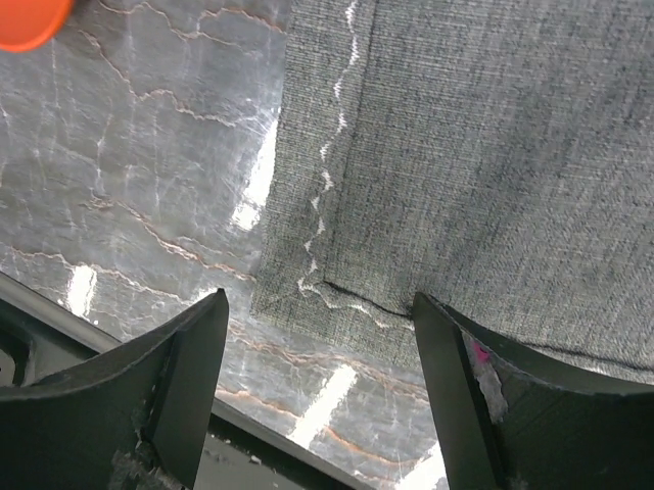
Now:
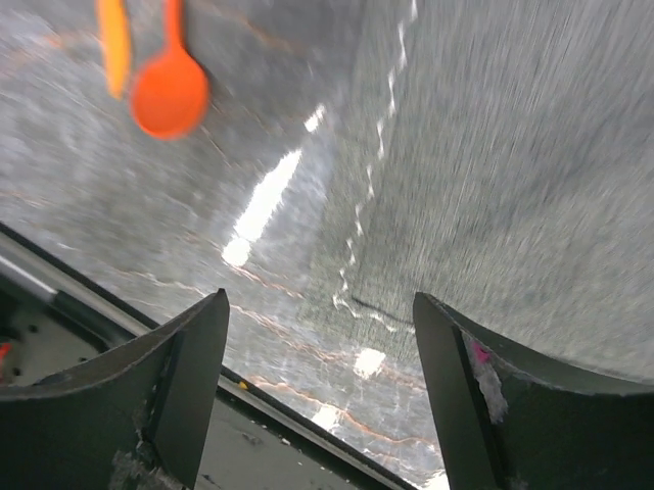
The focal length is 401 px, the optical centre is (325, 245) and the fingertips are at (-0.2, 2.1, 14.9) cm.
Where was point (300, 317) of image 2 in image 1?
[256, 309]
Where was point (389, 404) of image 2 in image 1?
[384, 419]
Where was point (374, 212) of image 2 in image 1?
[349, 154]
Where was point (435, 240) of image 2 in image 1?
[444, 195]
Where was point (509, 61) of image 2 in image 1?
out of view
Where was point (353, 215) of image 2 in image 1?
[317, 161]
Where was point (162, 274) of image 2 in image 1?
[74, 254]
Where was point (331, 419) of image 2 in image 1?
[310, 435]
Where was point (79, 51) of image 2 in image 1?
out of view
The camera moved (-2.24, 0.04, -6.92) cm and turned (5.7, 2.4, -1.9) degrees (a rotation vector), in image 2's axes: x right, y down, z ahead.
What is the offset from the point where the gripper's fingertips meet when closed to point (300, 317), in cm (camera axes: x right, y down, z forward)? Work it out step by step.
Same point in image 1: (256, 309)
Lens distortion: small
With the camera's turn undone = (256, 309) rotated by (-5.7, -2.4, 1.9) degrees = (234, 349)
Parallax in x = 234 - 300 = -66 px
Pixels from centre = 234 - 325 = -91 px
Depth = (focal length × move right - pixels from centre × move ahead) / parallax = (401 × (-2.24) - (-91) × (-6.92)) / (-66) = (-898.24 - 629.72) / (-66) = -1527.96 / (-66) = 23.2 cm
Right of the camera = (x - centre x) × depth / focal length = (300 - 325) × 23.2 / 401 = -1.4 cm
Down from the camera = (y - centre y) × depth / focal length = (317 - 245) × 23.2 / 401 = 4.2 cm
From the fingertips = (right, down, depth) - fingertips = (-1.4, 4.2, 23.2) - (-0.2, 2.1, 14.9) = (-1.2, 2.1, 8.3) cm
Would the fingertips close on that exact spot? no
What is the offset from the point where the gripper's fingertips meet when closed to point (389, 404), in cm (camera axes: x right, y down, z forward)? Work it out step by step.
Same point in image 1: (384, 419)
Lens distortion: small
With the camera's turn undone = (384, 419) rotated by (-5.7, -2.4, 1.9) degrees = (363, 469)
Parallax in y = 469 - 404 = 65 px
Pixels from centre = 469 - 245 = 224 px
Depth = (focal length × move down - pixels from centre × move ahead) / parallax = (401 × 0.04 - 224 × (-6.92)) / 65 = (16.04 - (-1550.08)) / 65 = 1566.12 / 65 = 24.1 cm
Right of the camera = (x - centre x) × depth / focal length = (389 - 325) × 24.1 / 401 = 3.8 cm
Down from the camera = (y - centre y) × depth / focal length = (404 - 245) × 24.1 / 401 = 9.6 cm
From the fingertips = (right, down, depth) - fingertips = (3.8, 9.6, 24.1) - (-0.2, 2.1, 14.9) = (4.0, 7.5, 9.2) cm
Would the fingertips close on that exact spot? no
